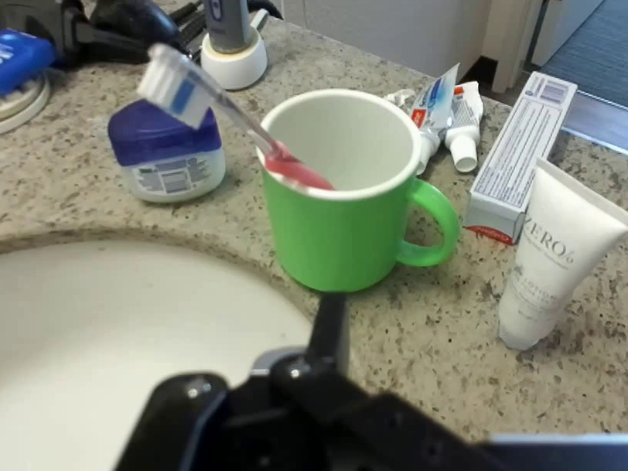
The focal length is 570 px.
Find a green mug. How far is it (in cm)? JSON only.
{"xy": [346, 230], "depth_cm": 26.0}
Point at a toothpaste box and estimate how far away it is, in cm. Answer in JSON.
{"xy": [522, 156], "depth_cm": 35.4}
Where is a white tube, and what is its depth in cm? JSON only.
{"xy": [555, 253], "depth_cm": 24.0}
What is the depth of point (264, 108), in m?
0.405
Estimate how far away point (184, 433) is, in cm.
9.4
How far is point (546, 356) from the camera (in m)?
0.298
